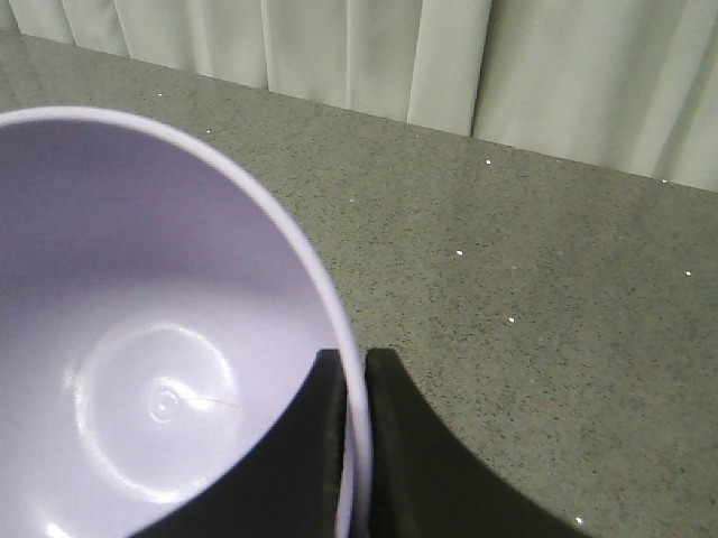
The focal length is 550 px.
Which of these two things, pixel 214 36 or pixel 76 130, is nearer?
pixel 76 130

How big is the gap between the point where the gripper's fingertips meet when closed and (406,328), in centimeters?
40.3

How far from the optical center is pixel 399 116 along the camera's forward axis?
805mm

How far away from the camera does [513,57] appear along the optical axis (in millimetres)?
706

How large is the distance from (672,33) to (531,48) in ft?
0.502

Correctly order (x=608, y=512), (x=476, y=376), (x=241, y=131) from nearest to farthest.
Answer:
1. (x=608, y=512)
2. (x=476, y=376)
3. (x=241, y=131)

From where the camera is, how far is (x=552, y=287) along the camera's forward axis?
0.561 metres

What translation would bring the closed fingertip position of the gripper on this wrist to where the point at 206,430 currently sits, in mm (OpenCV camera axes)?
(-42, 20, 35)

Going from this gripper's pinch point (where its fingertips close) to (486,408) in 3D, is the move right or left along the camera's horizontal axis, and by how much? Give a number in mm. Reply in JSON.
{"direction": "right", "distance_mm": 105}

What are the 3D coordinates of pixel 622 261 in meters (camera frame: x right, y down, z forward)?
(0.279, 0.011, 0.590)

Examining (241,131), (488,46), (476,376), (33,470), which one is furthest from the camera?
(241,131)

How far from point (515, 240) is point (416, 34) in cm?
31.2

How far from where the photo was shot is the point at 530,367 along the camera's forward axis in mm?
489

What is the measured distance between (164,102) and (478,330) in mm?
592

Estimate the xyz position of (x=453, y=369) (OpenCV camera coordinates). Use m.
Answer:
(0.083, 0.104, 0.486)

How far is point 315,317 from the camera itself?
13.7 cm

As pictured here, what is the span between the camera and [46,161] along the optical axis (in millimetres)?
124

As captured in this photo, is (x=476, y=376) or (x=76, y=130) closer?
(x=76, y=130)

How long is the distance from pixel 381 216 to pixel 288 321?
0.502 m

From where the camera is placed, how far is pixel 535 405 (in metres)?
0.461

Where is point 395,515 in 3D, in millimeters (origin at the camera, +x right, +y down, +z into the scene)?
(4, 31, 65)

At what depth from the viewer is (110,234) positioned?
0.478 feet

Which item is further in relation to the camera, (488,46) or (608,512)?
(488,46)

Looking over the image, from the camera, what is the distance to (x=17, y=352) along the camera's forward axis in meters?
0.153

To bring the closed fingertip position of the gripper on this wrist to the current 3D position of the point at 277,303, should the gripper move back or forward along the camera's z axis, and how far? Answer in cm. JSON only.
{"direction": "forward", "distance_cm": 2.6}

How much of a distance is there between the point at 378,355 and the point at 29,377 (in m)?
0.106

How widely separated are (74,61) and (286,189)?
52.8cm
